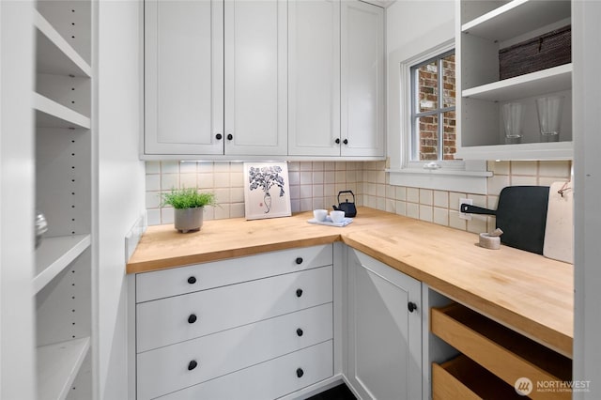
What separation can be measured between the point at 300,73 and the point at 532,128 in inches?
51.2

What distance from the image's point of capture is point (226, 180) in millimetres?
2016

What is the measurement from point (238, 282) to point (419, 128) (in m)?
1.58

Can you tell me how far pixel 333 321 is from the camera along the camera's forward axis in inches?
63.5

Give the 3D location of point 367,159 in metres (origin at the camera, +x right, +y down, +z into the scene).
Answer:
(0.50, -0.31, 2.12)

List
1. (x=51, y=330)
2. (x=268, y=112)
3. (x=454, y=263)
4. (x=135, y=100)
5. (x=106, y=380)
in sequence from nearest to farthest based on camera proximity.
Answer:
(x=51, y=330), (x=106, y=380), (x=454, y=263), (x=135, y=100), (x=268, y=112)

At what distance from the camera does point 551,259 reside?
1152mm

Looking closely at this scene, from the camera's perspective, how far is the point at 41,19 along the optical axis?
1.48 ft

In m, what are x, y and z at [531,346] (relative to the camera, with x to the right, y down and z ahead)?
(0.70, 0.44, 0.87)

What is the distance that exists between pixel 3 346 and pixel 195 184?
170 cm

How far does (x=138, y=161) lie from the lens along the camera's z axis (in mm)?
1487

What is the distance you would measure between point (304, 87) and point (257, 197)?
0.81 meters

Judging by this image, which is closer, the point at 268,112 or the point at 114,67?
the point at 114,67

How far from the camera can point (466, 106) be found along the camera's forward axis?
1313 mm

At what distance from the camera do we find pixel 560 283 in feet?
3.04

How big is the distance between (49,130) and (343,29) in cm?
190

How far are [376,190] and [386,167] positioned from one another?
0.22 meters

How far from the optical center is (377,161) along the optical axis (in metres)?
2.25

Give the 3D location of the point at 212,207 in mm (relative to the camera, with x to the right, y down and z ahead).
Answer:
(-614, 56, 1987)

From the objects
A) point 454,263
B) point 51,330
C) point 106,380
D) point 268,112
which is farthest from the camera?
point 268,112

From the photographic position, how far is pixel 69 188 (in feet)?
2.16

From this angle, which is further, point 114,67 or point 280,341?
point 280,341

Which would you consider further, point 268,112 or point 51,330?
point 268,112
